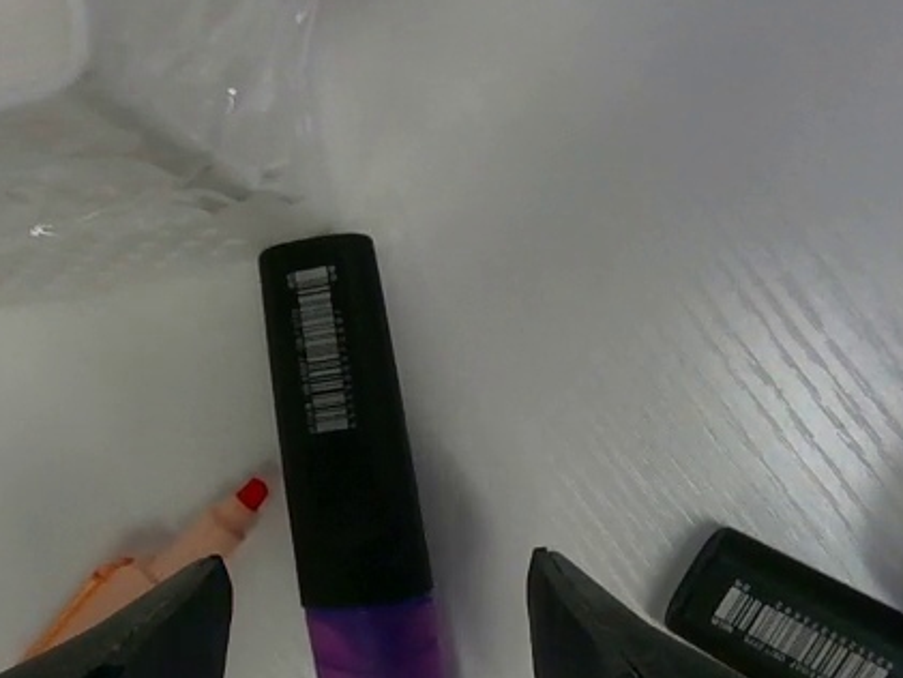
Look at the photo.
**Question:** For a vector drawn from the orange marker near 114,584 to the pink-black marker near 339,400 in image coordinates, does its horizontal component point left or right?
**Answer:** Right

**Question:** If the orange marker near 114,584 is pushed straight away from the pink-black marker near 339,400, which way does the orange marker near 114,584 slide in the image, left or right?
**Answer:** Left

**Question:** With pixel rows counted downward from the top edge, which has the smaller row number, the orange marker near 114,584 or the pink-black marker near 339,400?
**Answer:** The pink-black marker

